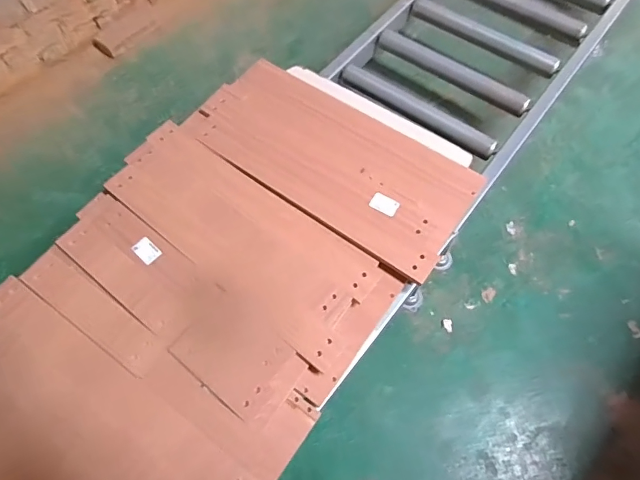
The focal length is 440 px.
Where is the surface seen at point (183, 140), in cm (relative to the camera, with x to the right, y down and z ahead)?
(-35.6, -26.0, 113.4)

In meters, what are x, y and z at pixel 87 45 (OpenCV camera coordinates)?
(-0.952, -0.800, 1.791)

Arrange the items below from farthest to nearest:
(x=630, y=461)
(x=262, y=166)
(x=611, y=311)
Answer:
(x=611, y=311) > (x=630, y=461) > (x=262, y=166)

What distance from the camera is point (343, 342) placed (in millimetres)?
905

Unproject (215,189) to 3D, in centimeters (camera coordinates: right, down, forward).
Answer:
(-25.4, -12.3, 105.7)

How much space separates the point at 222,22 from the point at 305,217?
1580mm

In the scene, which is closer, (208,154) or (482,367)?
(208,154)

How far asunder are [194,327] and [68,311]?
269 mm

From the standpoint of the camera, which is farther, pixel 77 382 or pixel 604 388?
pixel 604 388

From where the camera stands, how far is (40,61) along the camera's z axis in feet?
5.479

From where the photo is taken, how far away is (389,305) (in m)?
0.967

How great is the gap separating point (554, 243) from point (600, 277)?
167 mm

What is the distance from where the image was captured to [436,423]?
3.942 ft

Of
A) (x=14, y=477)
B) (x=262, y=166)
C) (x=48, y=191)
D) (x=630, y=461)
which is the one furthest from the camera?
(x=48, y=191)

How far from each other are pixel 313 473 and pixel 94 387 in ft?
1.953

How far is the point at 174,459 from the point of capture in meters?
0.810

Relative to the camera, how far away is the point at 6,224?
145.0 cm

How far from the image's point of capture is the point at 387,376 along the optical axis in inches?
48.74

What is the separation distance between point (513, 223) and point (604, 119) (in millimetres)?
580

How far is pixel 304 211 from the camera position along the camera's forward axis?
102.7cm

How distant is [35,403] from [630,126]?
2029 millimetres

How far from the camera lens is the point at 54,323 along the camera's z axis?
0.903 meters

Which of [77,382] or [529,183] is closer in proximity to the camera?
[77,382]
